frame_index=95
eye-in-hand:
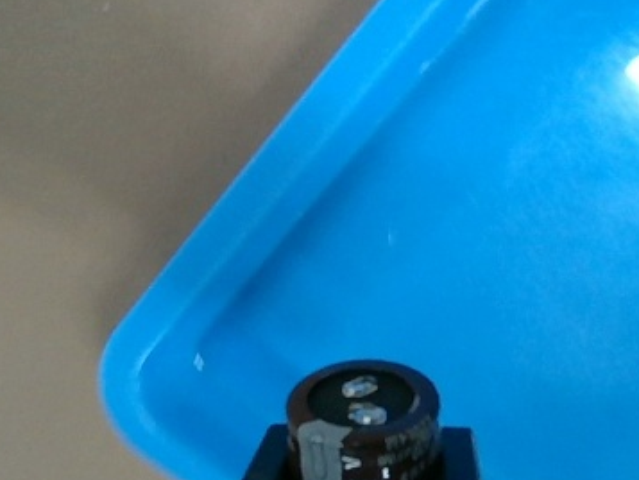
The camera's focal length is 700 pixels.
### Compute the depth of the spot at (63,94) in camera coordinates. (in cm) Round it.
Somewhere near 25cm.

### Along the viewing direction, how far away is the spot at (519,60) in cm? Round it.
It's roughly 21cm from the lens.

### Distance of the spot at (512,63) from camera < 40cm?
yes

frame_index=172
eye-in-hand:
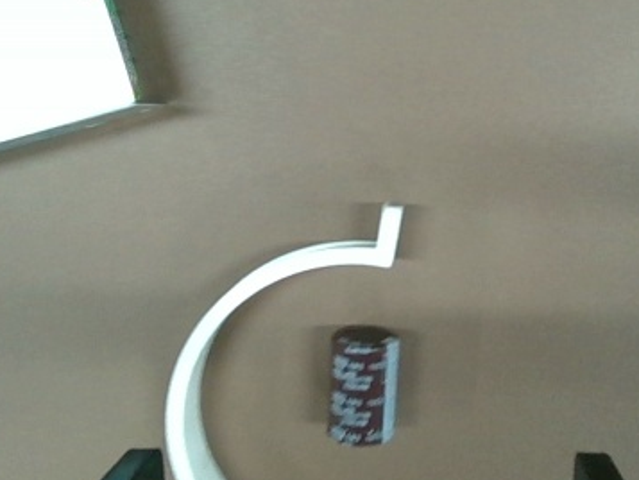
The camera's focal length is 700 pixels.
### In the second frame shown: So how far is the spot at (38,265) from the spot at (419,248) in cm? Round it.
I'd say 17cm.

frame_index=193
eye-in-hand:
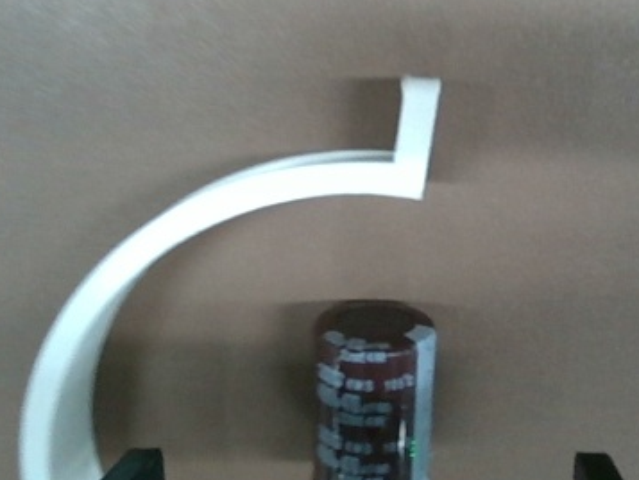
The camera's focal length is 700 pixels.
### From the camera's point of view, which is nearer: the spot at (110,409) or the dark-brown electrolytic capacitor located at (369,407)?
Looks like the dark-brown electrolytic capacitor located at (369,407).

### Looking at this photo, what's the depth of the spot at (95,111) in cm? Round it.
The spot at (95,111) sits about 18cm away.

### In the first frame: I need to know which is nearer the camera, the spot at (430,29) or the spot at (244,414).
I'd say the spot at (430,29).

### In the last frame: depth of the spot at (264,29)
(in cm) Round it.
About 17cm.

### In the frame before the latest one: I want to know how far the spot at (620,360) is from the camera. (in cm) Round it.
31cm or so.

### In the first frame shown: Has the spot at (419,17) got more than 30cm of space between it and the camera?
no

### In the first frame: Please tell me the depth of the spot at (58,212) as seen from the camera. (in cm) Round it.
The depth is 26cm.

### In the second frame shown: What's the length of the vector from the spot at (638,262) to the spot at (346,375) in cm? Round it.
I'd say 14cm.

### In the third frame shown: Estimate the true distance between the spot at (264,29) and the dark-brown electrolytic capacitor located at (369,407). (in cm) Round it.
9cm or so.

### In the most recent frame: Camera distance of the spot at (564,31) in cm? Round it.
The spot at (564,31) sits about 16cm away.

